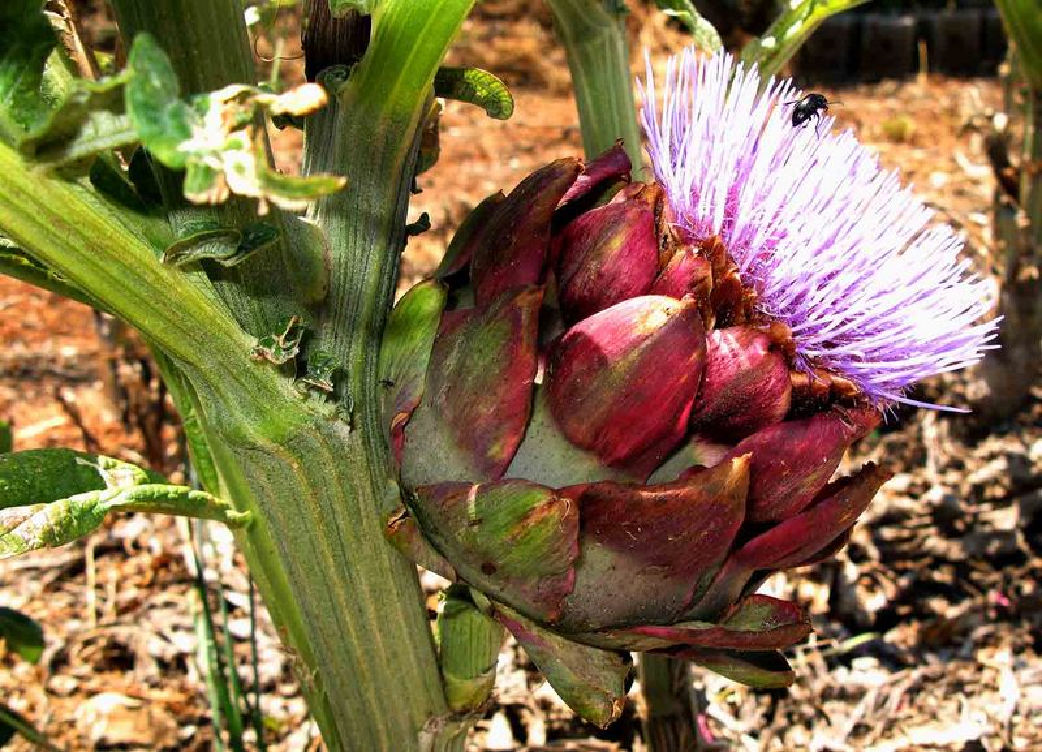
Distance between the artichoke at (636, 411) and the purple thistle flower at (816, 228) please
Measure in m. about 0.065 m
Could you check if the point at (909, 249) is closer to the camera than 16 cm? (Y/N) N
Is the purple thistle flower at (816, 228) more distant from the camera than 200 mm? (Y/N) Y
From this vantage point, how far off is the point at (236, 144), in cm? about 25.7 cm
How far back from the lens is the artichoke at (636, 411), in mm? about 320 mm
